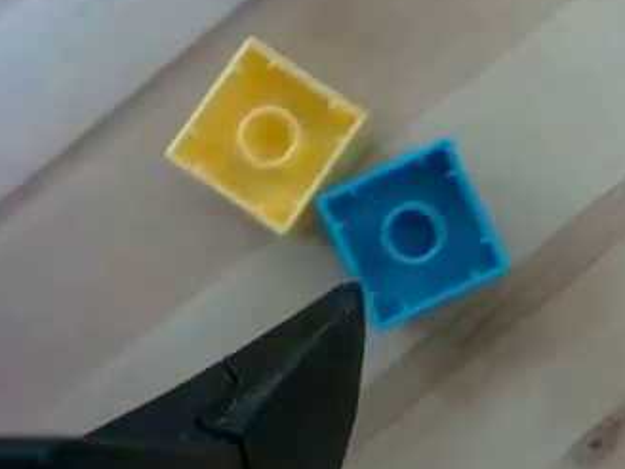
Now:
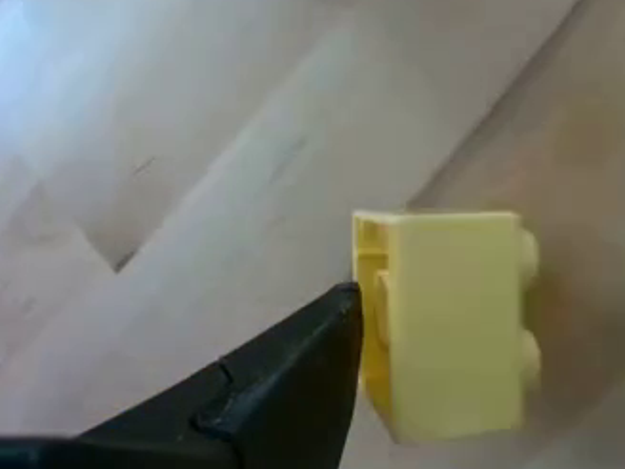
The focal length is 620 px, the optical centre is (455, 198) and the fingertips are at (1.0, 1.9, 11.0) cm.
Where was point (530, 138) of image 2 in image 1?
[280, 19]
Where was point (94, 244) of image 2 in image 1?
out of view
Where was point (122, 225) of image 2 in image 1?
out of view
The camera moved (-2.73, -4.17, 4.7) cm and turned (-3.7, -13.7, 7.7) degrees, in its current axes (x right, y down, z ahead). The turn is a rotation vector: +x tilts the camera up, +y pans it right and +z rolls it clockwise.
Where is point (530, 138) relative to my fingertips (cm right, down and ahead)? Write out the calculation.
Match in image 1: (280, 19)
Lens distortion: small
With the camera's turn undone = (280, 19) rotated by (3.7, 13.7, -7.7) degrees = (406, -2)
Shift in y = -2 - 138 = -140 px
Pixels from centre = -2 - 198 = -200 px
Depth = (focal length * move down - pixels from centre * move ahead) / shift = (620 * (-4.17) - (-200) * 4.7) / (-140) = (-2585.4 - (-940)) / (-140) = -1645.4 / (-140) = 11.8 cm
Right of the camera = (x - centre x) * depth / focal length = (530 - 455) * 11.8 / 620 = 1.4 cm
Down from the camera = (y - centre y) * depth / focal length = (138 - 198) * 11.8 / 620 = -1.1 cm
From the fingertips = (right, down, depth) - fingertips = (1.4, -1.1, 11.8) - (1.0, 1.9, 11.0) = (0.4, -3.0, 0.8) cm
Between the fingers? no
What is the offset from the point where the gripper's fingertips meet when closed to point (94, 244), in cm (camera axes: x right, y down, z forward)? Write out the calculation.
Match in image 1: out of view, so can't triangulate
Depth by eye: about 13.6 cm
Right of the camera = (x - centre x) * depth / focal length = (94 - 455) * 13.6 / 620 = -7.9 cm
Down from the camera = (y - centre y) * depth / focal length = (244 - 198) * 13.6 / 620 = 1.0 cm
From the fingertips = (right, down, depth) - fingertips = (-7.9, 1.0, 13.6) - (1.0, 1.9, 11.0) = (-8.9, -0.9, 2.6) cm
Between the fingers? no
